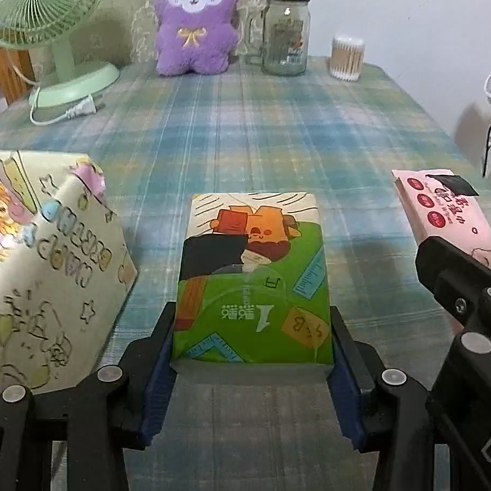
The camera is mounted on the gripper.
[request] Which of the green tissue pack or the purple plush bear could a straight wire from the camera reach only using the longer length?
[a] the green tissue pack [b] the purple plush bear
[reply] b
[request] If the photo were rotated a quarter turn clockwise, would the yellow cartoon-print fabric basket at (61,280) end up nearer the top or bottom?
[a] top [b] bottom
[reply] a
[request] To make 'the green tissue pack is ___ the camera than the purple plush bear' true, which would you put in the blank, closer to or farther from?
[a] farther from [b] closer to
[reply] b
